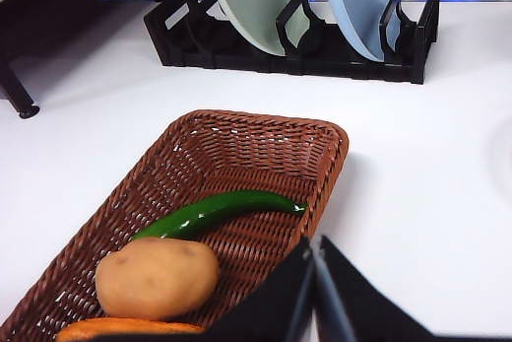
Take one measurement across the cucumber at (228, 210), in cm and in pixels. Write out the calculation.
Physical span ≈ 13.0 cm
Opposite edges: (143, 228), (288, 198)
Span in pixels = √((288 − 143)² + (228 − 198)²) = 148 px
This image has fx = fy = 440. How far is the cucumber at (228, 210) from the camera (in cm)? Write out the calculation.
Distance from the camera = focal length × physical span / span in pixels = 440 × 13.0 / 148 = 38.6 cm
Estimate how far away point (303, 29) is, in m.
0.673
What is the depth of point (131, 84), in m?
0.669
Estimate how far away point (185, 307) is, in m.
0.329
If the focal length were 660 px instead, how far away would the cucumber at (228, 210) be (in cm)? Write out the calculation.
Distance from the camera = focal length × physical span / span in pixels = 660 × 13.0 / 148 = 58.0 cm
